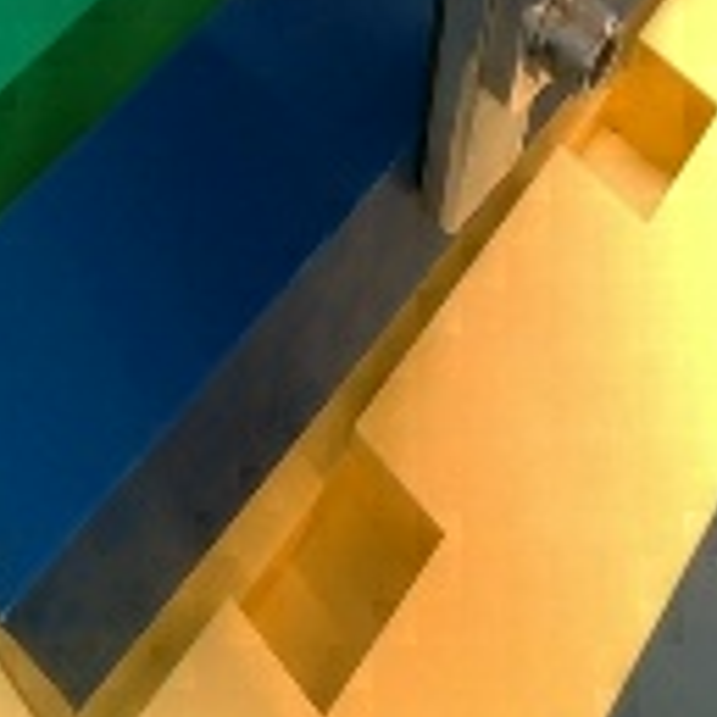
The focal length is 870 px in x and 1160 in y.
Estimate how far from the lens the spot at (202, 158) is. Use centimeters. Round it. 12
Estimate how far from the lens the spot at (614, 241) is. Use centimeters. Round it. 19
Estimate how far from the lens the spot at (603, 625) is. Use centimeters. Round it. 16
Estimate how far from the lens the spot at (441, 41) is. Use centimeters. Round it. 11
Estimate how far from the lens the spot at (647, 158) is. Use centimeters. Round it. 22
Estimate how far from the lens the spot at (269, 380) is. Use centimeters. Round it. 13
